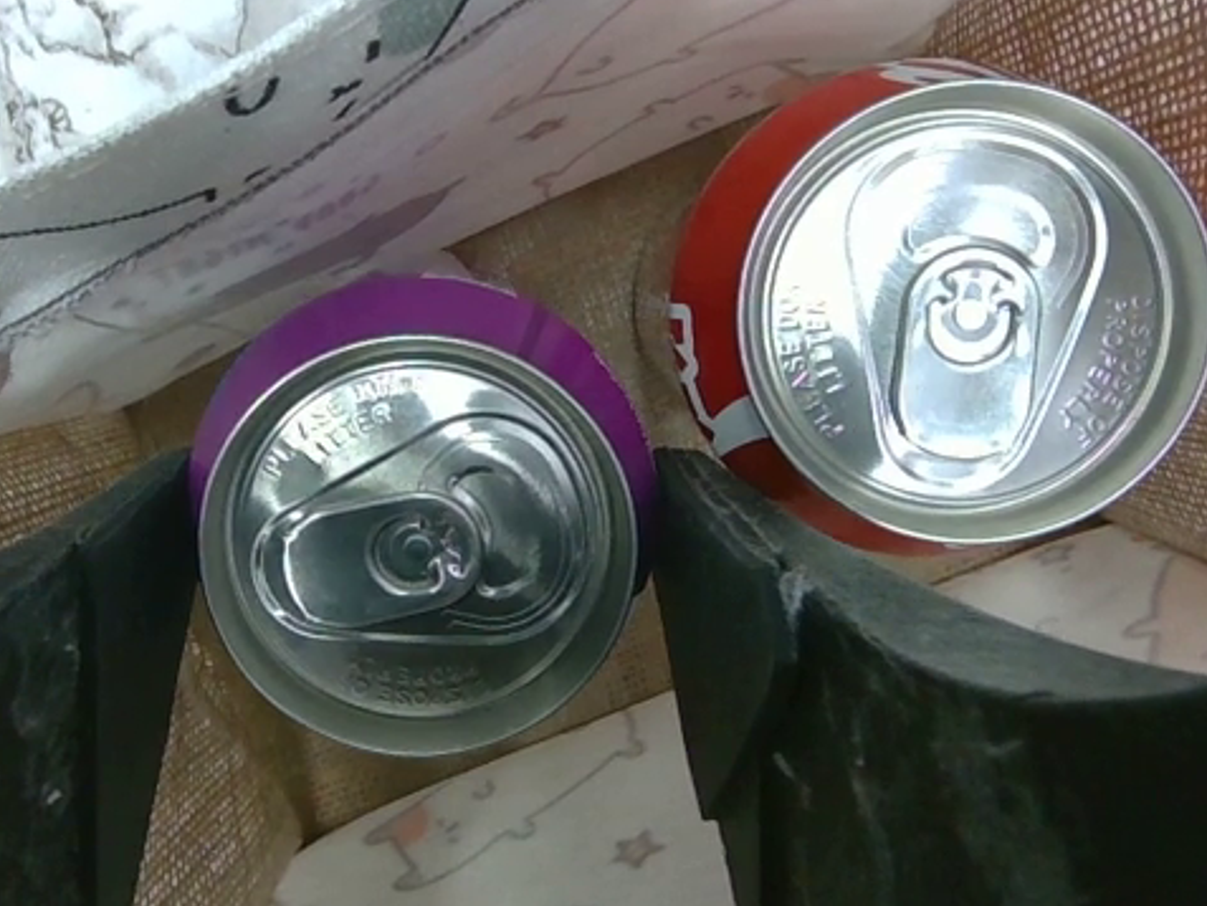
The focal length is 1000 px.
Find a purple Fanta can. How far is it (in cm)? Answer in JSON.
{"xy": [426, 464], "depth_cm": 12.1}
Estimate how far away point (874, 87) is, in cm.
11.9
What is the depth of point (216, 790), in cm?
19.5
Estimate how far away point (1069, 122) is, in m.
0.112
